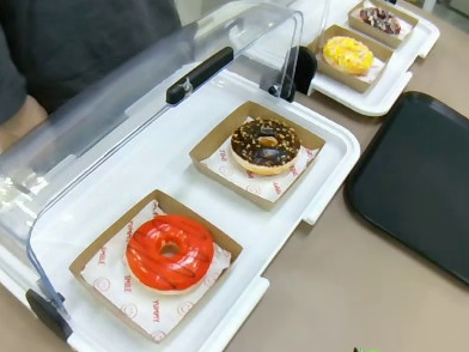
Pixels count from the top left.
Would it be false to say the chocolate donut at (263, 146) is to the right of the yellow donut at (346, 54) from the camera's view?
yes
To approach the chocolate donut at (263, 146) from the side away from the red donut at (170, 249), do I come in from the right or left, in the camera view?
right
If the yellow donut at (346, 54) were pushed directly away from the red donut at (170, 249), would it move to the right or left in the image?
right
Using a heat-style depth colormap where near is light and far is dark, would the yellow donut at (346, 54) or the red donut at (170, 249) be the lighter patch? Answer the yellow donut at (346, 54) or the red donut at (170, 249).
the red donut
